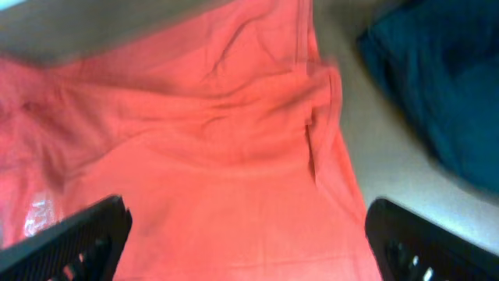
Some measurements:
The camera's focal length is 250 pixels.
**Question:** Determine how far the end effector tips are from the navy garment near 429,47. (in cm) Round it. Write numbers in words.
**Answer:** twenty-seven centimetres

